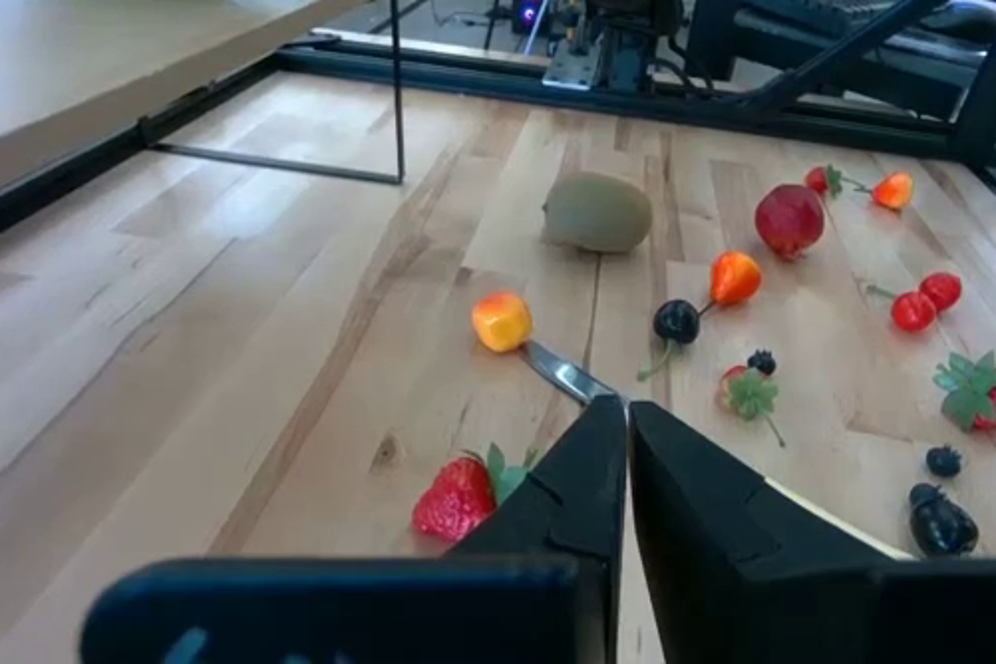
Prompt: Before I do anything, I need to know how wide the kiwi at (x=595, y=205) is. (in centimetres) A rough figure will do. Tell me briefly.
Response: Something like 5 cm.

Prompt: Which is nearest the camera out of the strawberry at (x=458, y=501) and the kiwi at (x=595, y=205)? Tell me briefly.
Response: That would be the strawberry.

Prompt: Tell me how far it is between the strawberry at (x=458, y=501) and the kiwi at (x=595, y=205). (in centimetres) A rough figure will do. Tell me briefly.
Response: That's roughly 23 cm.

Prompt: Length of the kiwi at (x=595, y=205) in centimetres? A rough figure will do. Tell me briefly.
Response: It's about 7 cm long.

